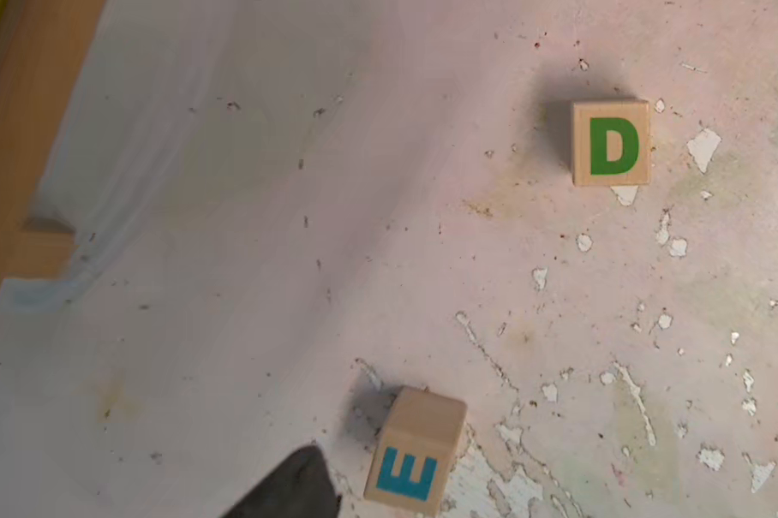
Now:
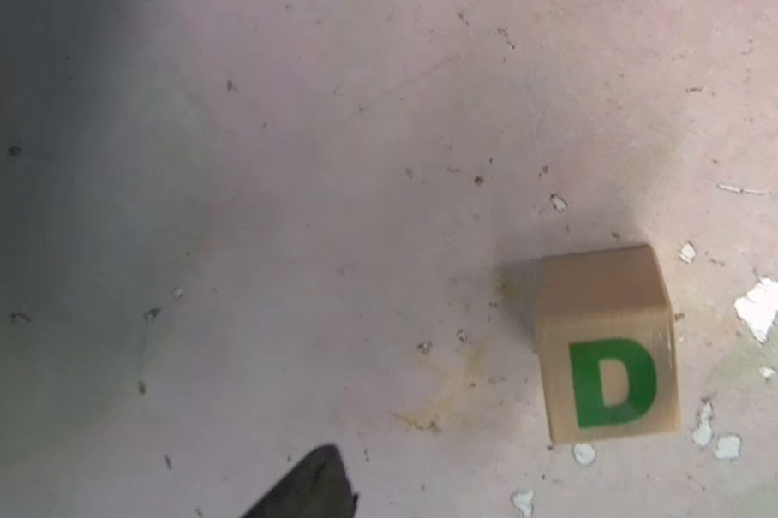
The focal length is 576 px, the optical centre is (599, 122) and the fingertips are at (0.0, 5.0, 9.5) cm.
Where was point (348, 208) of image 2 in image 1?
[455, 54]
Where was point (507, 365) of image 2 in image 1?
[541, 171]
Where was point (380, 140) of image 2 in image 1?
[481, 14]
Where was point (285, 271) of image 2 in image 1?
[409, 92]
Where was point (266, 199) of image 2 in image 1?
[406, 43]
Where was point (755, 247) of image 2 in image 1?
[701, 106]
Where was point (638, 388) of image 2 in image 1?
[628, 153]
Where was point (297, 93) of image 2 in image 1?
out of view
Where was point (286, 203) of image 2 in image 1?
[418, 47]
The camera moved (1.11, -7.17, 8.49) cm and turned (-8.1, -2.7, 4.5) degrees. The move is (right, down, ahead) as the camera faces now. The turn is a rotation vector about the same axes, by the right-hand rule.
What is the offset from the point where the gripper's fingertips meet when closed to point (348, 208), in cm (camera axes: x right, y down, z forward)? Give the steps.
Match in image 1: (455, 54)
Lens distortion: small
With the camera's turn undone = (455, 54) rotated by (8.1, 2.7, -4.5) degrees = (472, -18)
Shift in y = -18 - 208 = -226 px
Pixels from centre = -18 - 122 = -140 px
Depth = (focal length * move down - pixels from centre * move ahead) / shift = (576 * (-7.17) - (-140) * 8.49) / (-226) = (-4129.92 - (-1188.6)) / (-226) = -2941.32 / (-226) = 13.0 cm
Right of the camera = (x - centre x) * depth / focal length = (348 - 599) * 13.0 / 576 = -5.7 cm
Down from the camera = (y - centre y) * depth / focal length = (208 - 122) * 13.0 / 576 = 1.9 cm
From the fingertips = (right, down, depth) - fingertips = (-5.7, 1.9, 13.0) - (0.0, 5.0, 9.5) = (-5.7, -3.1, 3.5) cm
Between the fingers? no
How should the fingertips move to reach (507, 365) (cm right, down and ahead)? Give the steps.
Match in image 1: (541, 171)
Lens distortion: small
With the camera's turn undone = (541, 171) rotated by (8.1, 2.7, -4.5) degrees = (569, 93)
Shift in y = 93 - 365 = -272 px
Pixels from centre = 93 - 122 = -29 px
Depth = (focal length * move down - pixels from centre * move ahead) / shift = (576 * (-7.17) - (-29) * 8.49) / (-272) = (-4129.92 - (-246.21)) / (-272) = -3883.71 / (-272) = 14.3 cm
Right of the camera ~ -2.3 cm
Down from the camera ~ 5.6 cm
From the fingertips = (right, down, depth) - fingertips = (-2.3, 5.6, 14.3) - (0.0, 5.0, 9.5) = (-2.3, 0.6, 4.8) cm
Between the fingers? no
